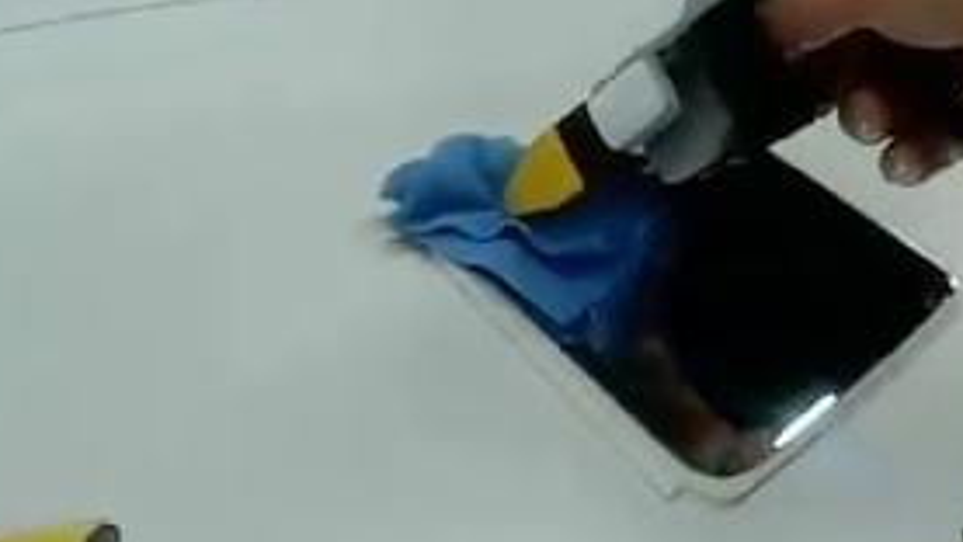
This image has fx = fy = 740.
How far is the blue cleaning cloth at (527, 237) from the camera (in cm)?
30.5
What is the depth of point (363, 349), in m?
0.26
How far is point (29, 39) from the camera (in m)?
0.43
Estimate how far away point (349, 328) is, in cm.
26.5
